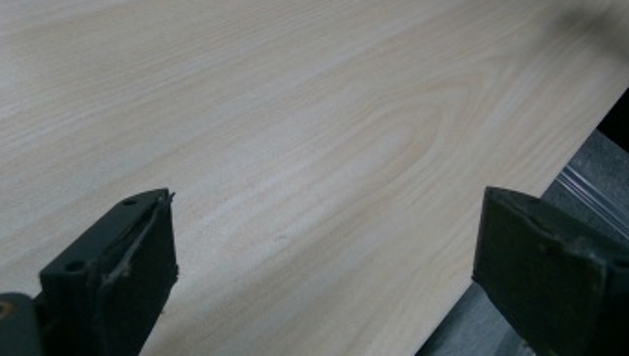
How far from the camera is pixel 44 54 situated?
0.15 metres

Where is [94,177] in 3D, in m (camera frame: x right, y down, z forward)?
(-0.076, 0.000, 0.133)

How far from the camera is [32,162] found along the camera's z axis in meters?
0.13

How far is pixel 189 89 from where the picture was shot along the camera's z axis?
0.546ft

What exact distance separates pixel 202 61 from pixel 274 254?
0.10m

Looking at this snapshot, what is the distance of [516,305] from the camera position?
82 mm

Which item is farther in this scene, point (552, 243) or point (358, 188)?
point (358, 188)

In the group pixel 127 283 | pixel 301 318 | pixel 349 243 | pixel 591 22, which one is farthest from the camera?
pixel 591 22

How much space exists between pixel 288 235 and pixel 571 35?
0.28 m

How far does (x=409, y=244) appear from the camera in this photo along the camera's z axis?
0.519ft

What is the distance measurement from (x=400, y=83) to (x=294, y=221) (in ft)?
0.34

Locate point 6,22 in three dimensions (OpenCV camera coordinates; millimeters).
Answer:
(-126, -63, 156)

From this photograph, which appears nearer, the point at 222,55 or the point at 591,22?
the point at 222,55

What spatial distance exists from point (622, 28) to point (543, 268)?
358 millimetres

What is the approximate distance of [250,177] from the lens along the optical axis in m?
0.15

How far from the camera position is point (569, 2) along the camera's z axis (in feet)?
1.09

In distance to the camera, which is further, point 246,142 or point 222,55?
point 222,55

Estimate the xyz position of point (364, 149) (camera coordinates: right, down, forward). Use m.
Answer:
(0.022, -0.013, 0.177)

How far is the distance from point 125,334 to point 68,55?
135 millimetres

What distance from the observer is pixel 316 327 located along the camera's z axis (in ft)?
0.43

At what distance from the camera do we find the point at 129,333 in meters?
0.07

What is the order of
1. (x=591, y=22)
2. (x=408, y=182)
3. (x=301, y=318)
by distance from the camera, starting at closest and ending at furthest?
(x=301, y=318) → (x=408, y=182) → (x=591, y=22)
